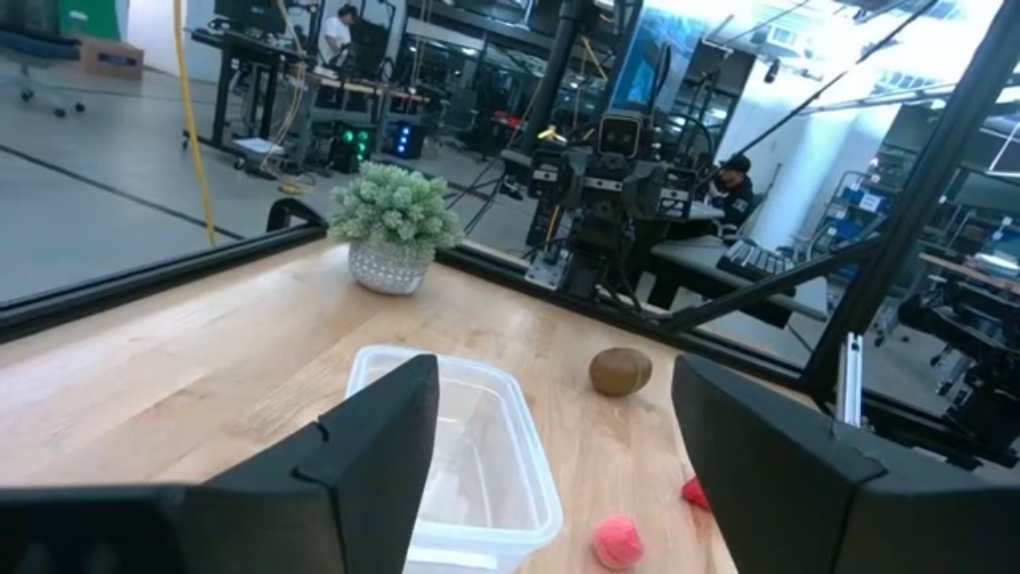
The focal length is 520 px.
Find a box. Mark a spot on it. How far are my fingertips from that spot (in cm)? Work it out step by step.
Where the fingertips would meet: pixel (562, 382), depth: about 11.0 cm
Box: pixel (112, 58), depth: about 429.4 cm
Ahead = object depth - fingertip depth = 429.4 - 11.0 = 418.4 cm
Right of the fingertips: about -339.1 cm
Down from the fingertips: about -198.9 cm
Total distance = sqrt(ahead^2 + right^2 + down^2) = sqrt(418.4^2 + (-339.1)^2 + (-198.9)^2) = 574.1 cm
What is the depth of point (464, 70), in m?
3.93
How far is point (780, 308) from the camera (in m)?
1.02
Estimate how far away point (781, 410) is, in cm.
7.8
